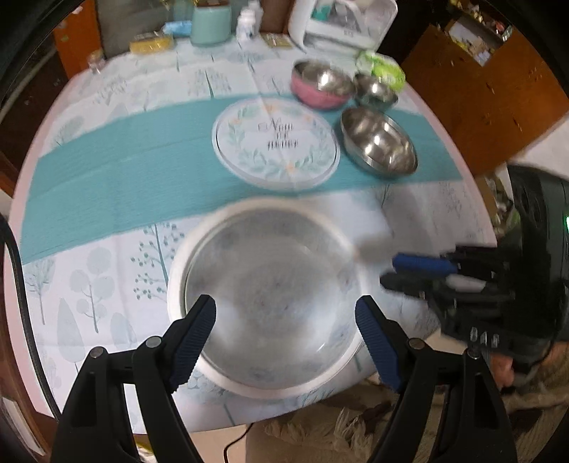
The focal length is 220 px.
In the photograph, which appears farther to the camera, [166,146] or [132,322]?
[166,146]

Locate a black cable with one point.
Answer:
(21, 303)

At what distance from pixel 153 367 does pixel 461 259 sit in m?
0.248

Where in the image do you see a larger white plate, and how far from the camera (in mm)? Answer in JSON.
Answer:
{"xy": [174, 285], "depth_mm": 209}

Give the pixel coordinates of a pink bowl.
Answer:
(320, 85)

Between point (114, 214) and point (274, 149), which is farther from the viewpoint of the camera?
point (274, 149)

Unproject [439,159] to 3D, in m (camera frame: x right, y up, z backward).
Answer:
(0.416, 0.218, -0.443)

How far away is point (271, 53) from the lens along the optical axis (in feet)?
1.386

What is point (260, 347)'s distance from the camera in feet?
0.753

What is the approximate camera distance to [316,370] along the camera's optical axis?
8.76 inches

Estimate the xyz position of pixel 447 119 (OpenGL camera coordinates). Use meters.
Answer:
(1.416, 1.047, -1.259)

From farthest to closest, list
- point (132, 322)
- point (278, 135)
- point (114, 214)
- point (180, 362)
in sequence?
point (278, 135), point (114, 214), point (132, 322), point (180, 362)

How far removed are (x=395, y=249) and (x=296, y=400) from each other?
269mm

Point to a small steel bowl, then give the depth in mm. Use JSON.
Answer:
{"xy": [376, 90], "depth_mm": 382}

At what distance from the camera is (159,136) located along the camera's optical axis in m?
0.283

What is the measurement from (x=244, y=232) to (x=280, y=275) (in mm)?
69

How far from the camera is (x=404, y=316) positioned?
290mm

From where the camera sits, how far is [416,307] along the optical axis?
0.985 ft

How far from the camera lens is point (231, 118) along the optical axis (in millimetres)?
322

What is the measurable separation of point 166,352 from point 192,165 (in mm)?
276

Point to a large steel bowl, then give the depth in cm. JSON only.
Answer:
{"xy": [378, 147], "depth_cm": 35.5}

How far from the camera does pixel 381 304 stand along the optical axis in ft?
0.938

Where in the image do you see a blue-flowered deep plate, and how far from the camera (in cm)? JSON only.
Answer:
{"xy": [270, 295], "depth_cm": 25.5}
